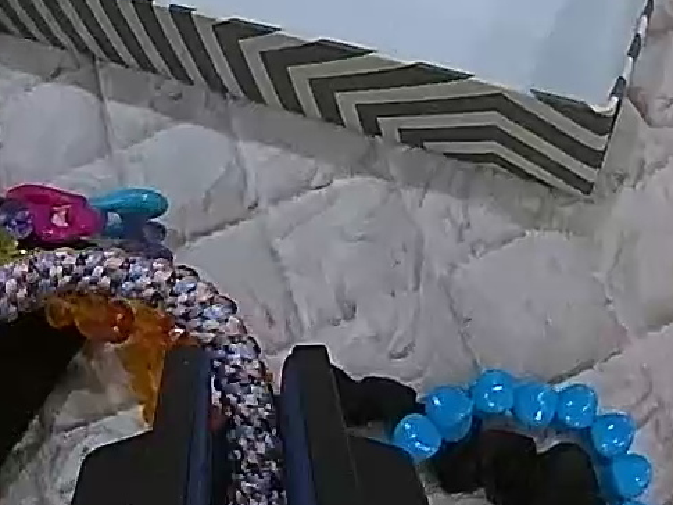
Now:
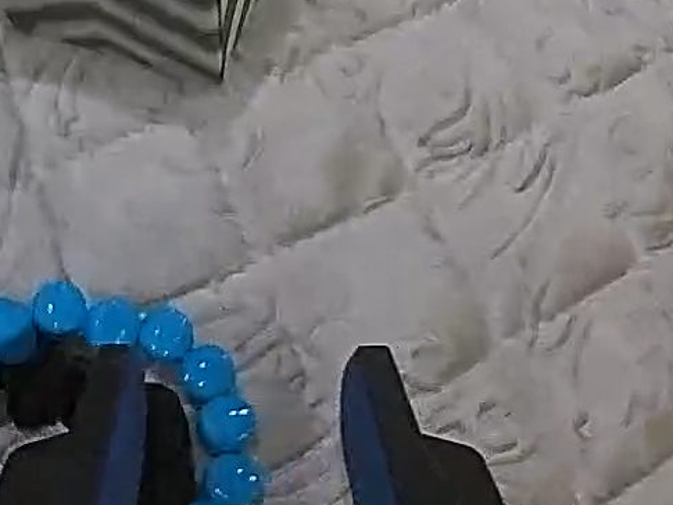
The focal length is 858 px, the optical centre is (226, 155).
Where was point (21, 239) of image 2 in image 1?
[432, 331]
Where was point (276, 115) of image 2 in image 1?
[637, 220]
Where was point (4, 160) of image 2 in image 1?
[408, 262]
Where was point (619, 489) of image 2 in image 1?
out of view
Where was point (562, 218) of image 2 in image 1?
out of view
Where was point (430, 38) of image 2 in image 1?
out of view
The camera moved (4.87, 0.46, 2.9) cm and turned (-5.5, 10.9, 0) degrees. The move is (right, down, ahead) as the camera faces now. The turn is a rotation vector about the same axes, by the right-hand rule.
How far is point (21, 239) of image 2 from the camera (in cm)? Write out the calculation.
Same point in image 1: (432, 331)
Lens distortion: too large to triangulate
Depth by eye ≈ 15.9 cm
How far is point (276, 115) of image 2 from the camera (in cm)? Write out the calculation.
Same point in image 1: (637, 220)
Lens distortion: too large to triangulate
Depth by eye ≈ 16.9 cm
